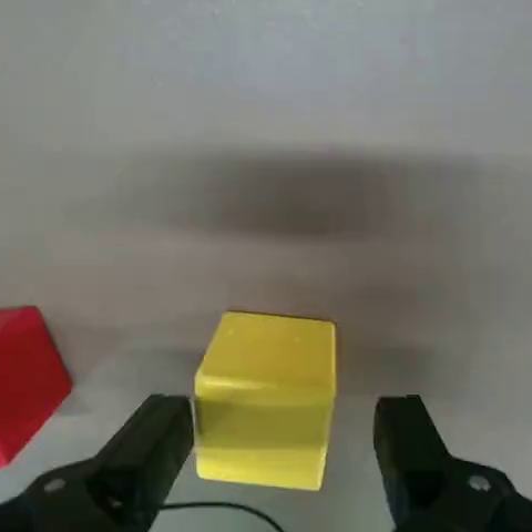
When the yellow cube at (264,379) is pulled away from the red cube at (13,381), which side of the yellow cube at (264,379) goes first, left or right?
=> right
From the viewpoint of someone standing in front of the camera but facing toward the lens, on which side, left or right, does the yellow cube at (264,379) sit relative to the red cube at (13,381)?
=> left
